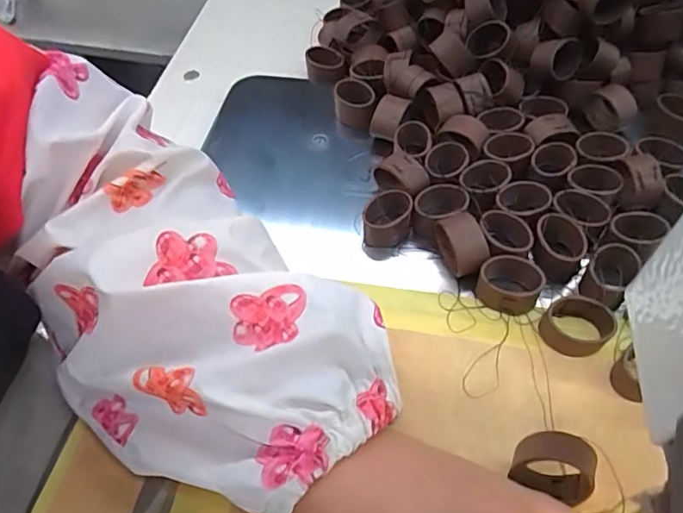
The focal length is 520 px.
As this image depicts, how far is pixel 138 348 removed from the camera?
7.86 inches

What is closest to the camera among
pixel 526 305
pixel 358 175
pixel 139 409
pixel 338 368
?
pixel 338 368

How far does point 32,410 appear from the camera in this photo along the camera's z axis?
26.2 cm

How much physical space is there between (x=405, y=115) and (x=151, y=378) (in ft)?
0.726

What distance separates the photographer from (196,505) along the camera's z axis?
0.216 meters

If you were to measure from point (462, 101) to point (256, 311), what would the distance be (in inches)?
8.41

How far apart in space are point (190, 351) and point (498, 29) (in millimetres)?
284

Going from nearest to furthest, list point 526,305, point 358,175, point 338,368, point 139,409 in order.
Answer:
point 338,368, point 139,409, point 526,305, point 358,175

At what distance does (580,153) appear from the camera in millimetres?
307

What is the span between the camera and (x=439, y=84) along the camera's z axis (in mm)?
343

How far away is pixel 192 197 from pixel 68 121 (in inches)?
2.23

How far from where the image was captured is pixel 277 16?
2.498 feet

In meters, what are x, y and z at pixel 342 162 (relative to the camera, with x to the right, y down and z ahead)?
(0.001, -0.061, 0.339)

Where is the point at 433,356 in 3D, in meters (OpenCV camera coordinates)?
(0.046, 0.049, 0.254)

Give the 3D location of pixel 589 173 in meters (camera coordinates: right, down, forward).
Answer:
(0.145, -0.048, 0.296)

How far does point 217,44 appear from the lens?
85.2 centimetres

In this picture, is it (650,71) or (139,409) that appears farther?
(650,71)

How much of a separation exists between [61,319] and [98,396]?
0.036 meters

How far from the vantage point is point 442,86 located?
34.0 centimetres

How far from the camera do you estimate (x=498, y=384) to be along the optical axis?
0.240 m

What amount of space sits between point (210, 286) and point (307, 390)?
5.1 cm

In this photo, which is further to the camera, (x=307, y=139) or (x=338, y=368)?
(x=307, y=139)

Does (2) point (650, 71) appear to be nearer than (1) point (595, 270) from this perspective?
No
